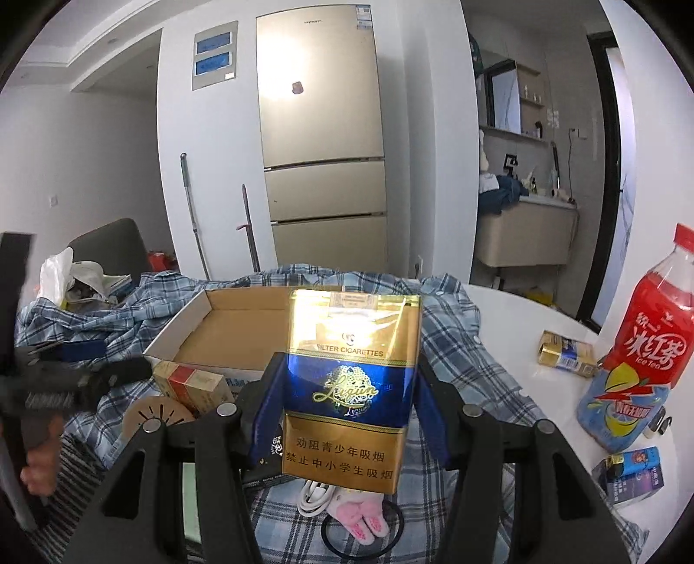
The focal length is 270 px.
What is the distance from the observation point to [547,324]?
332 mm

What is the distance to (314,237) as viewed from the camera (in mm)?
1178

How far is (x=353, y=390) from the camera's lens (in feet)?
0.310

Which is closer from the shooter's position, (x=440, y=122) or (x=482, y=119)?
(x=440, y=122)

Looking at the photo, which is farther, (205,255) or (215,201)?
(205,255)

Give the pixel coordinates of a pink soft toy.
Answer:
(362, 518)

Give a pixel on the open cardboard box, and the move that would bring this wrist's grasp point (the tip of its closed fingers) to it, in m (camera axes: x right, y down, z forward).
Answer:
[226,334], offset (-0.175, 0.028, 0.228)

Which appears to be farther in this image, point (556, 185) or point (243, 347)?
point (556, 185)

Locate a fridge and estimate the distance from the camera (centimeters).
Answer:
(321, 143), 99.2 centimeters

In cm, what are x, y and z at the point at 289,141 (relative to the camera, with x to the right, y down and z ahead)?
(-23.5, -62.4, 98.1)

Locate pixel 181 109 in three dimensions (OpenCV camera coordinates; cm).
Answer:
(-110.9, -121.8, 123.0)

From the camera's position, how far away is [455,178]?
113.3 centimetres

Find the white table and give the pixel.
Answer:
(512, 313)

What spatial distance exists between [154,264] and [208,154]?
5.782ft

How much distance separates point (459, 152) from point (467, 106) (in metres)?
0.250

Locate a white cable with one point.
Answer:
(314, 496)

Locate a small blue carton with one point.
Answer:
(634, 478)

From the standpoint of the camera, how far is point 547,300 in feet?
5.550

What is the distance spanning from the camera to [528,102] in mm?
1210

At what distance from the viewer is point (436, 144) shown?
106.2 centimetres

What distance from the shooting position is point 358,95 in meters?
0.897

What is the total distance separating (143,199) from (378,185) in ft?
9.736
